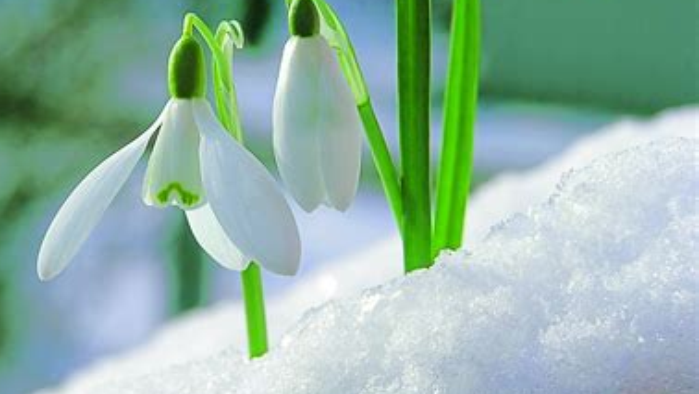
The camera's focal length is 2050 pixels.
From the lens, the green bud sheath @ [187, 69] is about 27 cm away.
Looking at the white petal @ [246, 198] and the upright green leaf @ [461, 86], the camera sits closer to the white petal.
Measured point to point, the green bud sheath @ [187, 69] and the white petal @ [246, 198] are 2 cm apart.
